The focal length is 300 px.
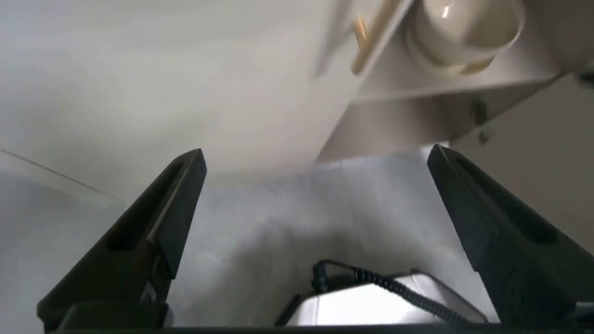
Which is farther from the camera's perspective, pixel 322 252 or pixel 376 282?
pixel 322 252

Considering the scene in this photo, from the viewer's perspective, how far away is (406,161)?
2.841ft

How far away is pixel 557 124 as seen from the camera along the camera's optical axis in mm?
530

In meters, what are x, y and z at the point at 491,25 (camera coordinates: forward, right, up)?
(0.446, 0.289, 0.216)

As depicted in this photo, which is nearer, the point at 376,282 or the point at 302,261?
the point at 376,282

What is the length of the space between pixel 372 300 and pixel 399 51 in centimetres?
41.1

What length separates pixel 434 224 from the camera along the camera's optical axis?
0.837 metres

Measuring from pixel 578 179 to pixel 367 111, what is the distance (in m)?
0.435

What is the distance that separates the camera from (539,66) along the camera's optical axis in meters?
0.522

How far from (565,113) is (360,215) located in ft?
1.525

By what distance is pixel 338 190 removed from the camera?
80.7 centimetres

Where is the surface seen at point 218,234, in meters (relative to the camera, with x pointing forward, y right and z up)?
(0.725, -0.186, -0.152)

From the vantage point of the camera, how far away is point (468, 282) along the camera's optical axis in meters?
0.822

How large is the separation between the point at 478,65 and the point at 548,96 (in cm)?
18.1

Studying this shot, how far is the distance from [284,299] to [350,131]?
439mm

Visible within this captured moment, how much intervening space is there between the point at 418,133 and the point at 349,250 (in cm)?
35.5

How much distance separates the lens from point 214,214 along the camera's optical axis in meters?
0.731

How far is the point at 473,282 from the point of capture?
82.6 cm

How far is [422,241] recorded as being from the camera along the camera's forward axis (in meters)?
0.820

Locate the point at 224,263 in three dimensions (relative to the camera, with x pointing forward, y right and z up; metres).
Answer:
(0.716, -0.170, -0.218)

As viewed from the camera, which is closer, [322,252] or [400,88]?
[400,88]
